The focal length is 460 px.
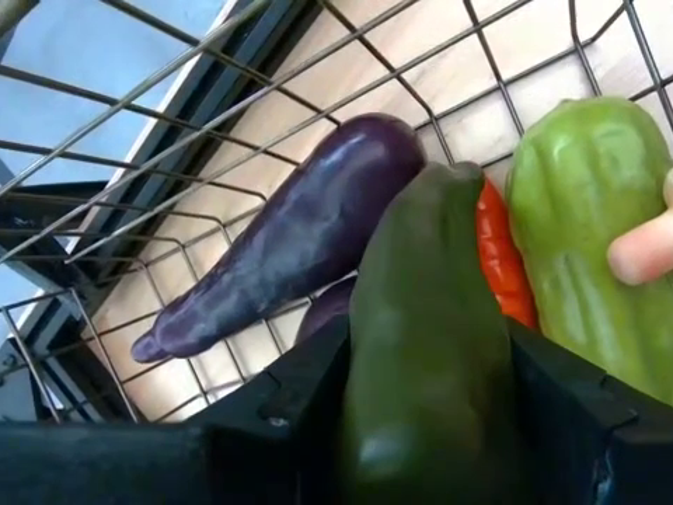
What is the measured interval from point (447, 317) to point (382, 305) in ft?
0.038

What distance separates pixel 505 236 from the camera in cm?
14.4

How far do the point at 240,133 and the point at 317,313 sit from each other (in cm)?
9.5

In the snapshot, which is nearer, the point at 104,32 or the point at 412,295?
the point at 412,295

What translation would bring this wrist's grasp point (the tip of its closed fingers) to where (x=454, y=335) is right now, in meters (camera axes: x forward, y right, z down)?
(-0.034, -0.002, -0.006)

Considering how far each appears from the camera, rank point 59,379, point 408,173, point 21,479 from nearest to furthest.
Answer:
point 21,479
point 408,173
point 59,379

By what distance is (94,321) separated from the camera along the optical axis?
10.79 inches

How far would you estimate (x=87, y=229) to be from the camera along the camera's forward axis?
9.35 inches

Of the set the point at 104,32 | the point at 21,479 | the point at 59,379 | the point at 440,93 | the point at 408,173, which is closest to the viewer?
the point at 21,479

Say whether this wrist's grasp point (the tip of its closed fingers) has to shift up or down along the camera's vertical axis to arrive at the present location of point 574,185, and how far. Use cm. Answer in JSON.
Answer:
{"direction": "up", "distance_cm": 3.9}

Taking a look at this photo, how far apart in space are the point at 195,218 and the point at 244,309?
63 millimetres

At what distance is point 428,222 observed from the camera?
0.092m

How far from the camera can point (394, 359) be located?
0.230 feet

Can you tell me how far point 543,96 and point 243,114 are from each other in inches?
5.10

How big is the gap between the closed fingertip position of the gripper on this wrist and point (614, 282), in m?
0.058

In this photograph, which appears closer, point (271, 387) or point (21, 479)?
point (21, 479)

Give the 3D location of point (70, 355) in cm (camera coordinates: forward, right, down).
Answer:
(27.4, -15.1, 5.9)

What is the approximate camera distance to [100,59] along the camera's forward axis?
243mm

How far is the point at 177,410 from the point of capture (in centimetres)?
26.5

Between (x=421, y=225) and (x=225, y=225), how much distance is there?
0.510 feet

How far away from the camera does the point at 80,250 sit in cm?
24.0

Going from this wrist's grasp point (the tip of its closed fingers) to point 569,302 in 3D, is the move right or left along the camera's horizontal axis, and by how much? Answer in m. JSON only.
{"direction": "right", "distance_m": 0.047}

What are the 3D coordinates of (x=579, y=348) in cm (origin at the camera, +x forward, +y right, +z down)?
(12.7, 7.2, 2.8)

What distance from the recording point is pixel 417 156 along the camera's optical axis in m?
0.158

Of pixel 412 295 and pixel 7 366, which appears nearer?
pixel 412 295

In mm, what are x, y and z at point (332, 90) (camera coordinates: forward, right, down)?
(195, -1, -69)
